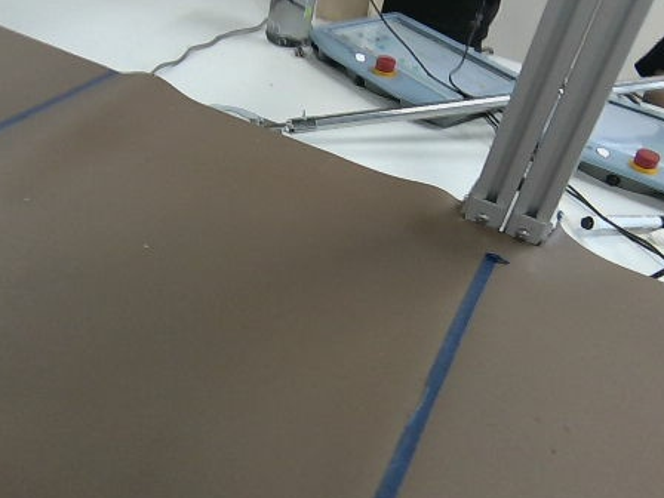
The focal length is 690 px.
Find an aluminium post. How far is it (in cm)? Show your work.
Pixel: (578, 60)
Opposite edges: (541, 21), (624, 58)
Apparent size = sqrt((624 - 541)^2 + (58 - 21)^2) = 91 px
Physical size ≈ 5.8 cm
Depth = focal length * physical size / apparent size = 690 * 5.8 / 91 = 44.0 cm
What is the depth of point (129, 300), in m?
0.425
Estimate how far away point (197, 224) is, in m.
0.500
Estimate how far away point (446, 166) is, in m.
0.836
